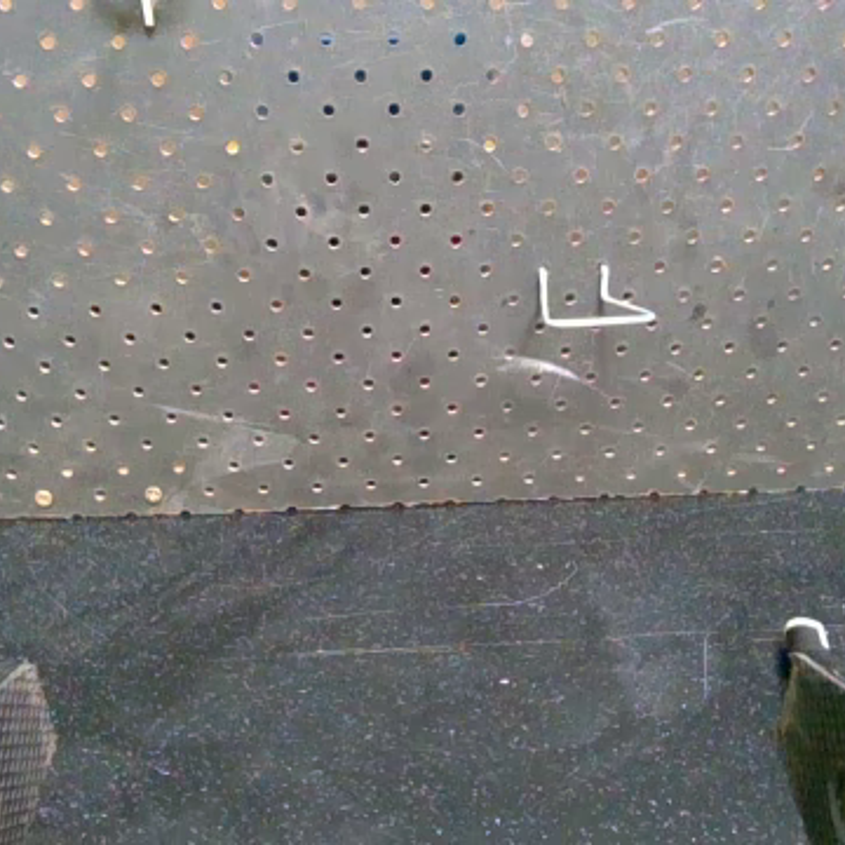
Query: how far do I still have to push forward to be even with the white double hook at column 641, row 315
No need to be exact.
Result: Approx. 26 cm
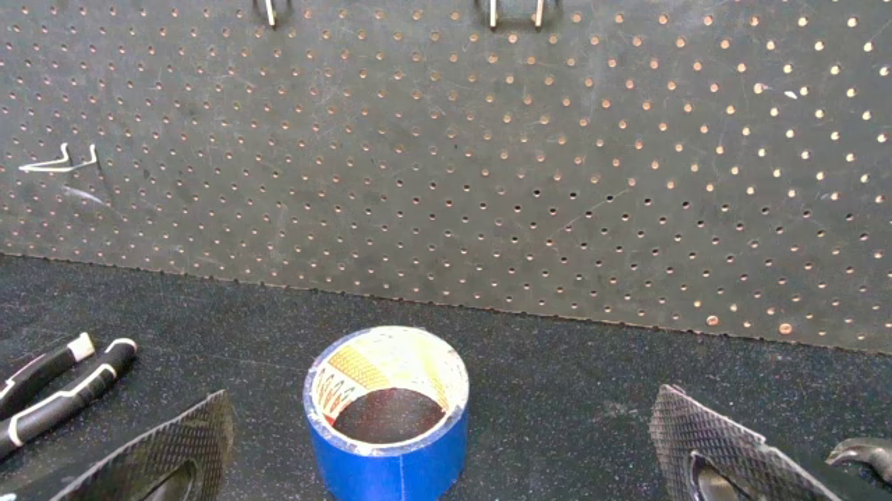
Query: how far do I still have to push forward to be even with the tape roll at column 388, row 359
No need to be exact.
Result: Approx. 14 cm
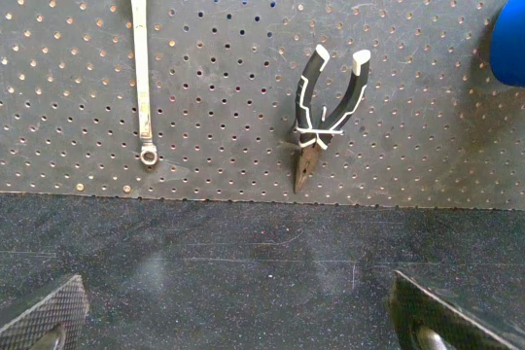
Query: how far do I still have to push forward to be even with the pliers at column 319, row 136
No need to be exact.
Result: Approx. 22 cm
